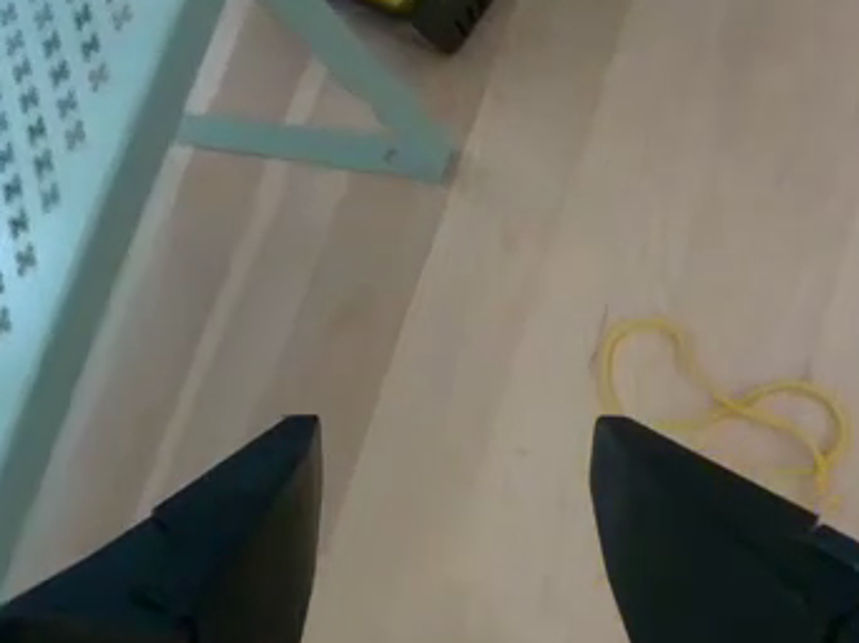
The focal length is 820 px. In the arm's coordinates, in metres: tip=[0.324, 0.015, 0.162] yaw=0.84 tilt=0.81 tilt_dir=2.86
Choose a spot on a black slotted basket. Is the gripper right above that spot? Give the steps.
Black slotted basket: pixel (440, 11)
Going straight down, the gripper lands at: (642, 548)
Gap right in the image ~ -0.049 m
Gap up in the image ~ 0.202 m
Image right, in the arm's axes = (cos(yaw), sin(yaw)) = (cos(0.84), sin(0.84)) = (0.667, 0.745)
Image up, in the arm's axes = (-sin(yaw), cos(yaw)) = (-0.745, 0.667)
Move = gap right * image right + gap up * image up = -0.049 * (0.667, 0.745) + 0.202 * (-0.745, 0.667) = (-0.183, 0.098) m
Target = tip + move = (0.324, 0.015) + (-0.183, 0.098) = (0.141, 0.113) m
Distance to move = sqrt((-0.183)**2 + 0.098**2) = 0.208 m
Lined up (within 0.02 m)? 0.208 >= 0.02, so no
